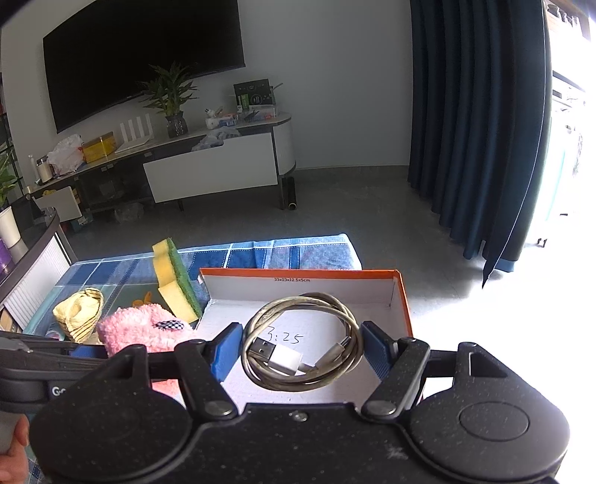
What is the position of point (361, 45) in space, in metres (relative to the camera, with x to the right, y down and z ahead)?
(0.330, -1.132, 1.111)

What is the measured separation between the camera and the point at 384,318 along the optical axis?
0.951 ft

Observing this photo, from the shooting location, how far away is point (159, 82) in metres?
1.02

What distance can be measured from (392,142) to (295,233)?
2.800 feet

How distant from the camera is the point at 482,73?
0.59 metres

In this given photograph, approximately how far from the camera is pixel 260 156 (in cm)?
107.9

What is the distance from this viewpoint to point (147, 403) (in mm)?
52

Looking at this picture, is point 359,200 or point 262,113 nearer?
point 262,113

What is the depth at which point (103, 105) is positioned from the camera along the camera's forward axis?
3.806 ft

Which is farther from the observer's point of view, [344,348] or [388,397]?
[344,348]

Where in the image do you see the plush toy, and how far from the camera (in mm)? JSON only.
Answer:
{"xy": [138, 331], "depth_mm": 164}

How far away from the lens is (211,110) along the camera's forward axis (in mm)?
1149

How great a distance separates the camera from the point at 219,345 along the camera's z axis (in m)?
0.10

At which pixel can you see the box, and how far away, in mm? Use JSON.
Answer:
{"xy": [298, 274], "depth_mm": 302}

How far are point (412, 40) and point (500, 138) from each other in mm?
820

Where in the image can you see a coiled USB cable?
(301, 342)

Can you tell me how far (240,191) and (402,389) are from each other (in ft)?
5.34

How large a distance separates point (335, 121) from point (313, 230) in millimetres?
692

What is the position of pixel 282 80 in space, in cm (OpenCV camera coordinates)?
(-8.5, -95.1, 124.6)

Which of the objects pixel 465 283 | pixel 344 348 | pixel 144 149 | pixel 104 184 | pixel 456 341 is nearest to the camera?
pixel 344 348
